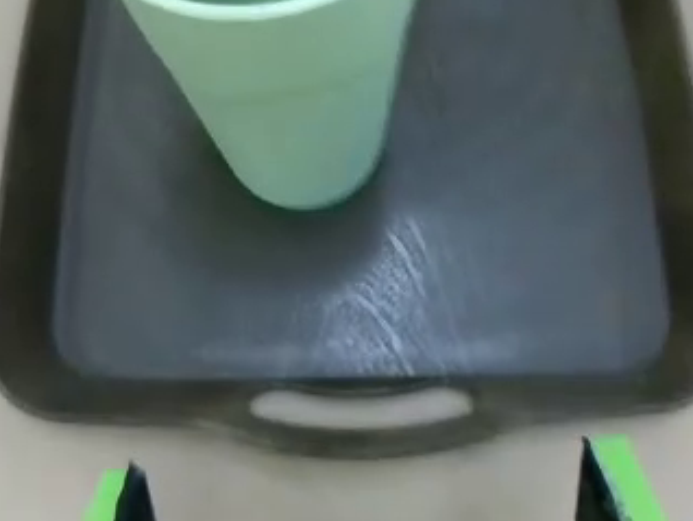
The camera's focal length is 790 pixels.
1. Measured from the camera, is pixel (332, 206) farther than pixel (264, 441)? (yes/no)
Yes.
2. What's the depth of pixel (465, 317) in this frame?
Its depth is about 30.7 centimeters.
3. Depth of pixel (473, 356) from the viewer?
Somewhere near 30.2 centimeters.
4. How much distance separates the camera from pixel (27, 229)?
I'd say 30.2 centimeters.
5. What's the straight distance from pixel (332, 206) over to pixel (445, 506)?
~12.7 centimeters
6. How far does pixel (445, 506) lie from the point of view of this shot?
Approximately 29.2 centimeters.
7. Estimate depth: pixel (155, 417).
About 27.9 centimeters.
8. How far off is pixel (465, 317) from pixel (473, 356)?
Roughly 1.6 centimeters.
